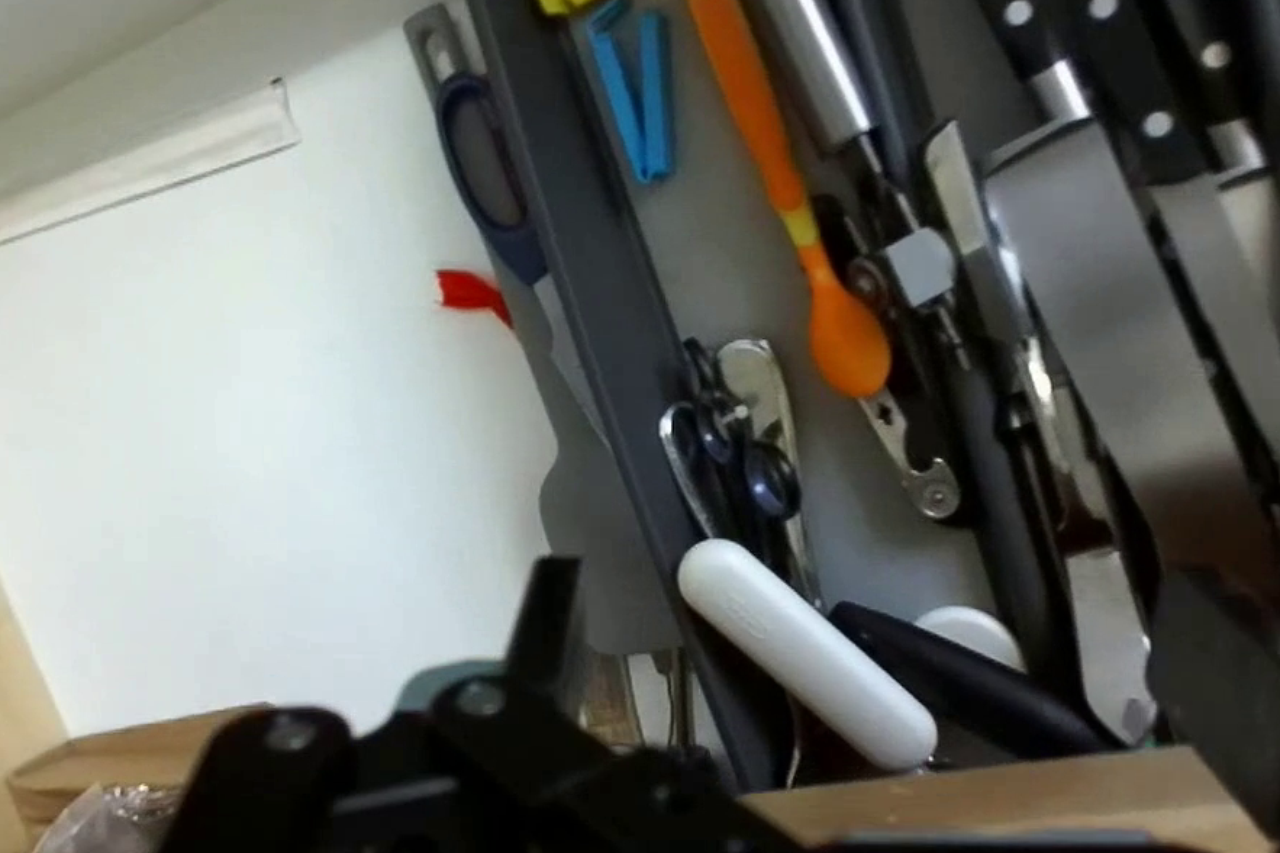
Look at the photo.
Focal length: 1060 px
Question: To tow the orange spoon located at (x=848, y=332) closer to the centre of the photo, which side of it should the rope be tied to, left or right?
Answer: left

Question: With pixel rows counted downward from the top edge, which has the smaller row number, the orange spoon located at (x=848, y=332) or the white handle located at (x=745, y=601)?
Answer: the orange spoon

